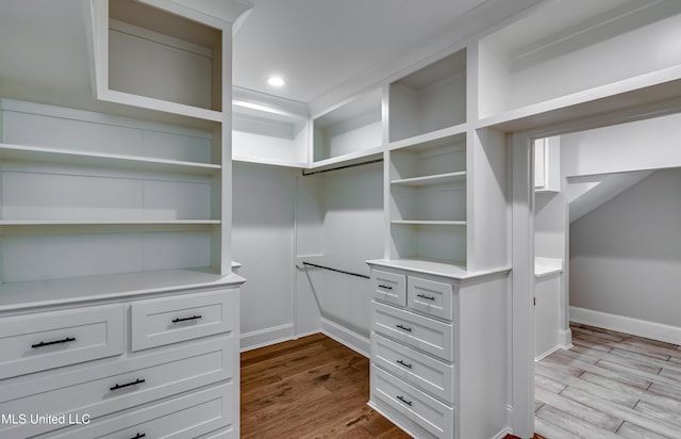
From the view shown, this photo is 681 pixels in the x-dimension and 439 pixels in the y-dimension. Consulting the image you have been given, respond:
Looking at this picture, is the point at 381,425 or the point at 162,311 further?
the point at 381,425

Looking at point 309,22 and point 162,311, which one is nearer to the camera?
point 162,311

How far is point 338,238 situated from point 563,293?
2.47 metres

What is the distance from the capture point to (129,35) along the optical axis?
1.90 m

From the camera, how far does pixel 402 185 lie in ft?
8.30

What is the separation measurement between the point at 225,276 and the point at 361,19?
173cm

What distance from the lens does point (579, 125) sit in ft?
5.70

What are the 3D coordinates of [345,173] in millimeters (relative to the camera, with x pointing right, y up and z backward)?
(53, 514, -3479)

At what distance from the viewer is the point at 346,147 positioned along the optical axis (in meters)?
3.44

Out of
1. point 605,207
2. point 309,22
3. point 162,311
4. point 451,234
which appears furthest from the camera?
point 605,207

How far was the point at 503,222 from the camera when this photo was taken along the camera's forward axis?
2074 millimetres

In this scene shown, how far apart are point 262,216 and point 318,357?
1.57 metres

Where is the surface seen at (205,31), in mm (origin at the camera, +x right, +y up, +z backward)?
(-843, 1176, -1961)

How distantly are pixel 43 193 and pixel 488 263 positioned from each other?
103 inches

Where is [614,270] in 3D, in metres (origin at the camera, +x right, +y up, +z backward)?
(3.32, -0.61, -3.79)

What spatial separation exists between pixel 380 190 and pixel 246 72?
1567 millimetres

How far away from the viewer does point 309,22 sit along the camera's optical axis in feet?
6.27

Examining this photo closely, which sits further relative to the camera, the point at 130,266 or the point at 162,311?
the point at 130,266

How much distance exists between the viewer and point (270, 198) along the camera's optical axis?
11.3 feet

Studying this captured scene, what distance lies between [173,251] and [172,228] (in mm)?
157

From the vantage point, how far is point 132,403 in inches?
58.9

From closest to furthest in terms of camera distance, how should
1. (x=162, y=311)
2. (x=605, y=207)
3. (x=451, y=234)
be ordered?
(x=162, y=311) < (x=451, y=234) < (x=605, y=207)

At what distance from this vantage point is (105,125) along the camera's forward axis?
186 cm
